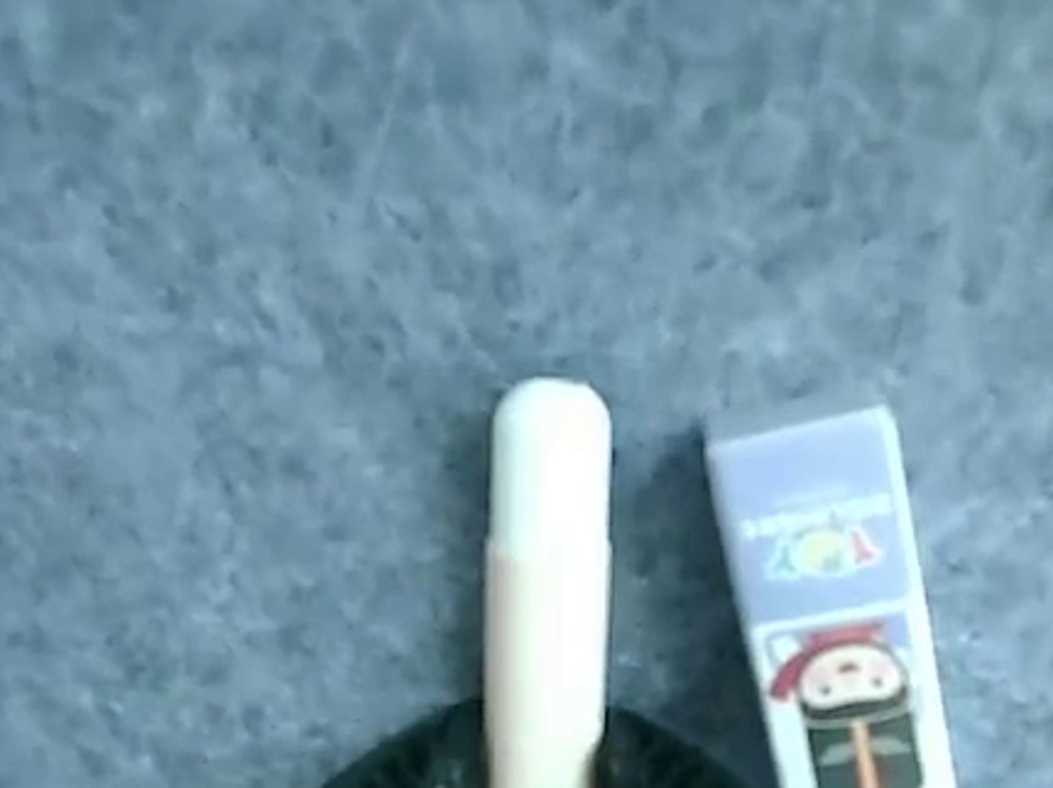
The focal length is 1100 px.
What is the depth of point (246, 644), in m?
0.119
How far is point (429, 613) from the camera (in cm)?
11.7
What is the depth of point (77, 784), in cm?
12.5
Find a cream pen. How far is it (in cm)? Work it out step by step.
Position in the image: (549, 551)
Endpoints: (488, 745), (596, 747)
Size in the image = sqrt((596 - 488)^2 + (747 - 745)^2) = 108 px
Physical size ≈ 1.1 cm
Depth = focal length * physical size / size in the image = 1100 * 1.1 / 108 = 11.2 cm
